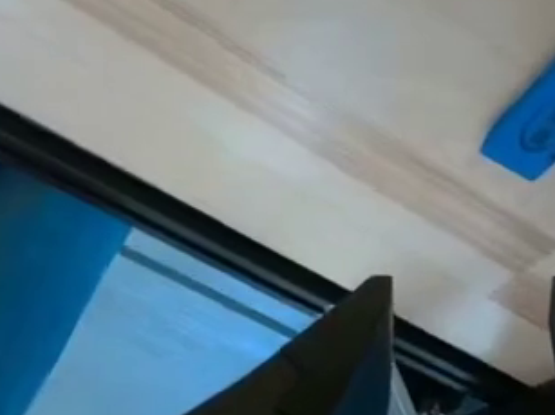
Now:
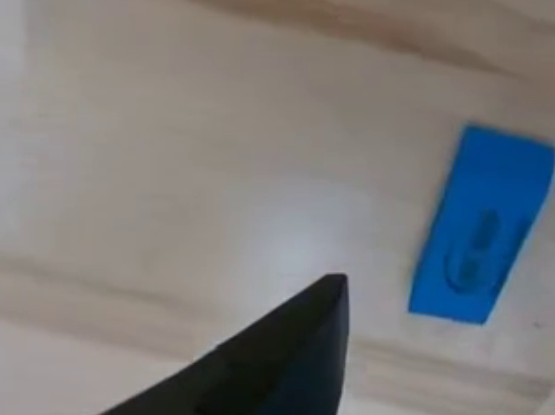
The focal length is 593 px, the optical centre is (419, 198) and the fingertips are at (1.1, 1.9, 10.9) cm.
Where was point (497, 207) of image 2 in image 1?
out of view
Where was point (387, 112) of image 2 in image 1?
out of view
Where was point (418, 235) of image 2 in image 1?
[509, 95]
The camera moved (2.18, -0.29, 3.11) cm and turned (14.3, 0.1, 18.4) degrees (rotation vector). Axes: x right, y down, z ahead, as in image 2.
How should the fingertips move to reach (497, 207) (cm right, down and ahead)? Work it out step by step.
Match in image 1: out of view, so can't triangulate
Estimated depth ≈ 13.1 cm
Right of the camera = (x − centre x) × depth / focal length = (497 − 419) × 13.1 / 593 = 1.7 cm
Down from the camera = (y − centre y) × depth / focal length = (207 − 198) × 13.1 / 593 = 0.2 cm
Offset = (right, down, depth) − fingertips = (1.7, 0.2, 13.1) − (1.1, 1.9, 10.9) = (0.6, -1.7, 2.2) cm
Between the fingers? no
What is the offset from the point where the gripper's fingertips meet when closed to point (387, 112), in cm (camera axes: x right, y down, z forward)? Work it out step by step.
Match in image 1: out of view, so can't triangulate
Estimated depth ≈ 12.0 cm
Right of the camera = (x − centre x) × depth / focal length = (387 − 419) × 12.0 / 593 = -0.6 cm
Down from the camera = (y − centre y) × depth / focal length = (112 − 198) × 12.0 / 593 = -1.7 cm
Offset = (right, down, depth) − fingertips = (-0.6, -1.7, 12.0) − (1.1, 1.9, 10.9) = (-1.7, -3.6, 1.1) cm
Between the fingers? no
